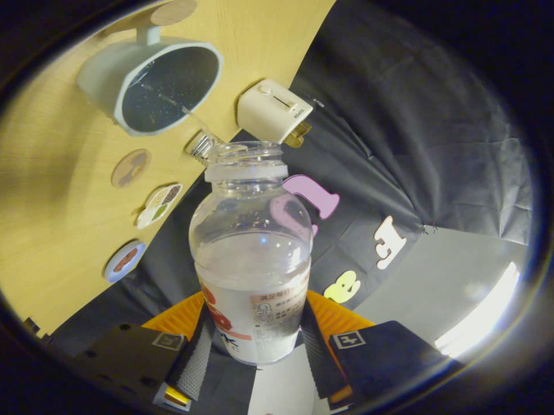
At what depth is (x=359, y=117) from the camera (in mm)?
724

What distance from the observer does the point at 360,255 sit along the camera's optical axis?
1.011 m

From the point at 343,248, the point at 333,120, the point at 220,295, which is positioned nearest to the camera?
the point at 220,295

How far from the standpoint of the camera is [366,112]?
672 millimetres

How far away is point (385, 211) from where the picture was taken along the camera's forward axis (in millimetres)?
1020

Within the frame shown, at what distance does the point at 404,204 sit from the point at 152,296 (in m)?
1.629

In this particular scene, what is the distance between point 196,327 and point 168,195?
0.456 meters

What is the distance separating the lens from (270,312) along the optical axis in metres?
0.084

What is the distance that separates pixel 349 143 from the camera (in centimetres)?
91.3

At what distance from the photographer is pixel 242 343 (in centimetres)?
9.1

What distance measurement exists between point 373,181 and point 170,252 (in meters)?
1.134

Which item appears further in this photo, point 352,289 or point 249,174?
point 352,289

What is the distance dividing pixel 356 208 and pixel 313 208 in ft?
0.870

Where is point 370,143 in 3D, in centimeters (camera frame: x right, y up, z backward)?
(48.5, 37.9, -83.4)

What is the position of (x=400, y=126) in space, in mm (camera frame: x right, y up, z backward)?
(543, 405, -614)

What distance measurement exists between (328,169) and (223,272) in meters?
0.902

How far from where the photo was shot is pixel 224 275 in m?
0.080

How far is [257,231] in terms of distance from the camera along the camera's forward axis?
0.082 metres

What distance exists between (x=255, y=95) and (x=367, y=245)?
1034 mm

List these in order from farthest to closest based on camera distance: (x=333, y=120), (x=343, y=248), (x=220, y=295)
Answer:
1. (x=343, y=248)
2. (x=333, y=120)
3. (x=220, y=295)

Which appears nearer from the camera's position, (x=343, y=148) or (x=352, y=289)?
(x=343, y=148)

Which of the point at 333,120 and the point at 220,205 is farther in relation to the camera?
the point at 333,120

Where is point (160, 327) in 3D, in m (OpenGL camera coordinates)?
(-0.063, -0.076, -0.068)
